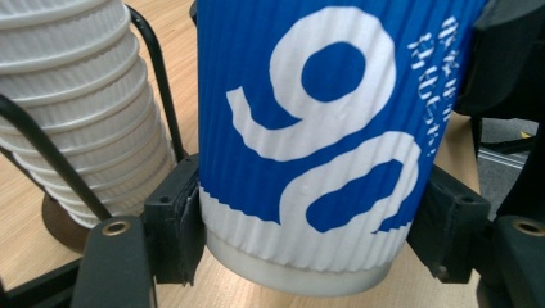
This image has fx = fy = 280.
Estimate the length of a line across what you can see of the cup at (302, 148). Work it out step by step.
Real span ≈ 5.2 cm
Edges: (199, 148), (436, 148)
Span in pixels = 436 − 199 = 237 px
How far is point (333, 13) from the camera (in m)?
0.044
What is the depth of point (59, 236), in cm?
18.3
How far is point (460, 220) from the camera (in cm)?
6.6
